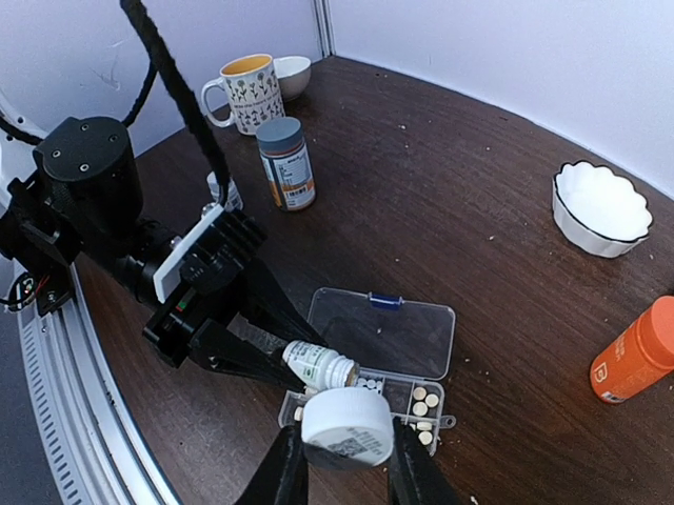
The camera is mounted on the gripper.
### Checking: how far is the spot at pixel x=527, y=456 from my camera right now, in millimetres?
232 mm

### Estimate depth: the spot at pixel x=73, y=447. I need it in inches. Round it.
10 in

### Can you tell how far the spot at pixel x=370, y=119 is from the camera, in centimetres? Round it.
57 cm

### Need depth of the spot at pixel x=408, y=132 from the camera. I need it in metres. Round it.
0.53 m

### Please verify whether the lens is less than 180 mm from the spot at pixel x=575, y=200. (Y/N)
N

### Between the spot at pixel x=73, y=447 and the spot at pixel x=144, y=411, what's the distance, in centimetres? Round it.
10 cm

